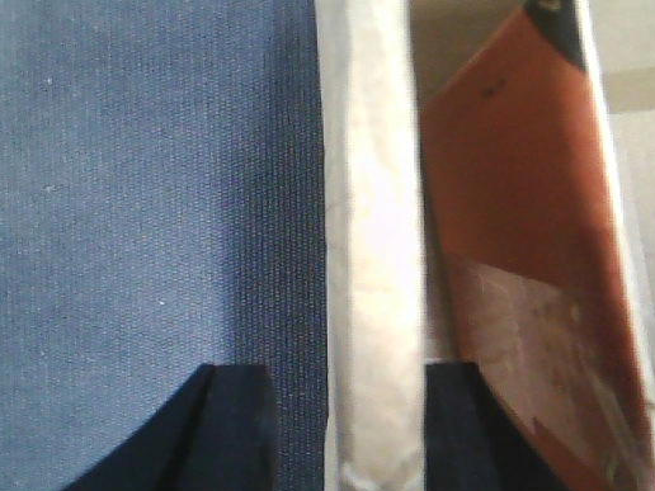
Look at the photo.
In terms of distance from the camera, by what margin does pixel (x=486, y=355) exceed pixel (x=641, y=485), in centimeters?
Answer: 9
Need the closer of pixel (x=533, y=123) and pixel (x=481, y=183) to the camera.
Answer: pixel (x=533, y=123)
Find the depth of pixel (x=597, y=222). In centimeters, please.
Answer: 12
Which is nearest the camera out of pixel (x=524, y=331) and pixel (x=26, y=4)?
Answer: pixel (x=524, y=331)
